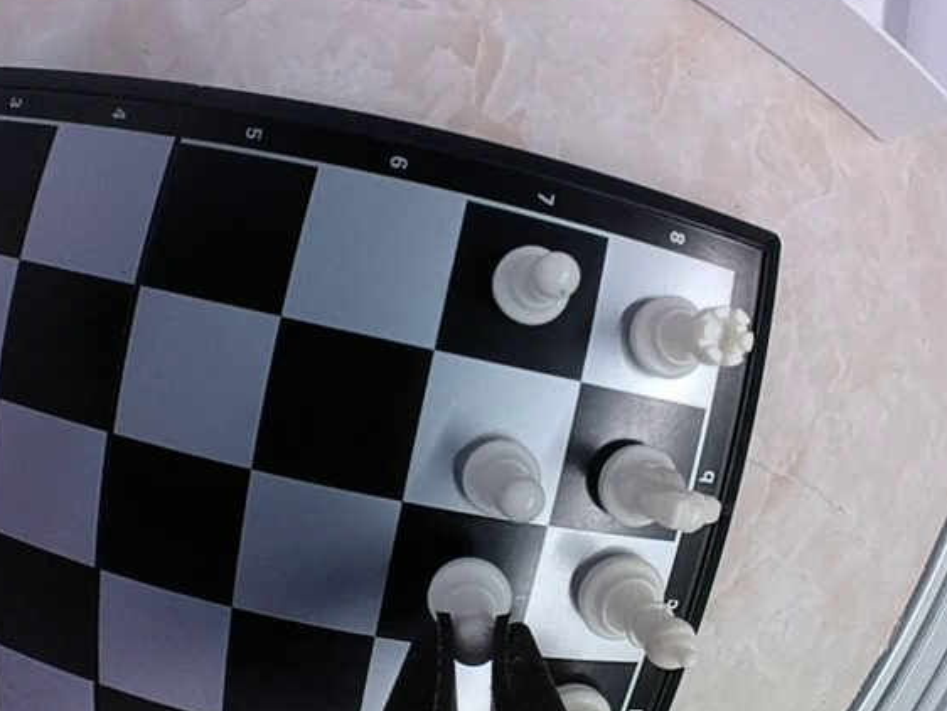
1. Please work out how wide the white pawn at (535, 280) is. Use centimetres.
Around 1.6cm
2. Please estimate how far the white pawn at (535, 280) lies from the board at (219, 347). Use centimetres.
Around 6.4cm
3. camera to the board distance pls
Use centimetres.
Around 11.3cm
